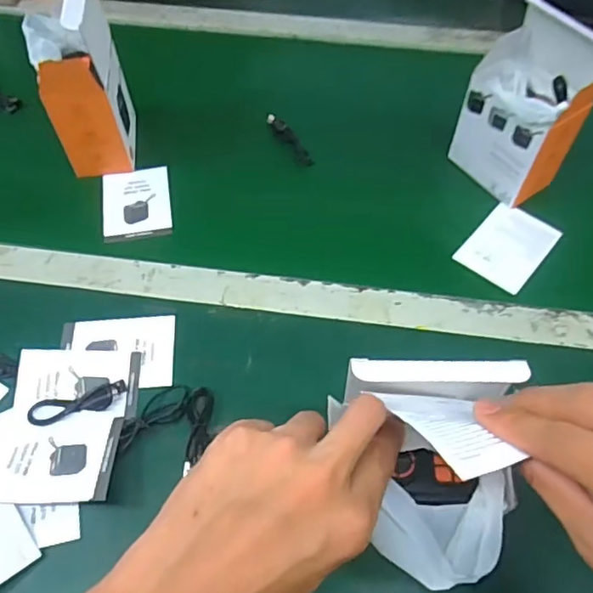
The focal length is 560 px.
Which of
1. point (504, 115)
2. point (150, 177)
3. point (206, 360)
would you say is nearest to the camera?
point (206, 360)

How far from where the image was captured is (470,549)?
0.988ft

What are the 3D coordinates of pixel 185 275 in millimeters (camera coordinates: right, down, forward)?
(-107, -20, 545)

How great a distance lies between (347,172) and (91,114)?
0.907ft

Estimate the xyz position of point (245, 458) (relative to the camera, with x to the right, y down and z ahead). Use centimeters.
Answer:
(-2.3, 7.3, 25.5)

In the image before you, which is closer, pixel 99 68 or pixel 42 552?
pixel 42 552

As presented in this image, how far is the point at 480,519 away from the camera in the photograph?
0.308 m

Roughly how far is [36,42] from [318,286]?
0.367 meters

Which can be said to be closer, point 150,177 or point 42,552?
point 42,552

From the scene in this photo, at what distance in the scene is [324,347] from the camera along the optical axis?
1.649ft

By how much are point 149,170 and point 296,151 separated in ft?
0.548

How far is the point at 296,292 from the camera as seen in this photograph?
1.753ft

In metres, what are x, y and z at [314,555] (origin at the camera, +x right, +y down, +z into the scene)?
(0.008, 0.112, 0.245)

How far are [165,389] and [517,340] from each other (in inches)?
12.39

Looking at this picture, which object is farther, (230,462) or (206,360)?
(206,360)

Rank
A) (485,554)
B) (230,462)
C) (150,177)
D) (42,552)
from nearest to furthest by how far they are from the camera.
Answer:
(230,462) < (485,554) < (42,552) < (150,177)

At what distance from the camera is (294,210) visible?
64.6 cm

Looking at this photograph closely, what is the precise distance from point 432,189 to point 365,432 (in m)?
0.401

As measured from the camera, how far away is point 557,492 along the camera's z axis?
0.241m

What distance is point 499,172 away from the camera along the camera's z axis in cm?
59.2

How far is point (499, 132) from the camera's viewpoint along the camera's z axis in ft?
1.845

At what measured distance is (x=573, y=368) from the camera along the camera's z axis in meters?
0.511

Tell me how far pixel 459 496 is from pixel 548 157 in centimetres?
36.9
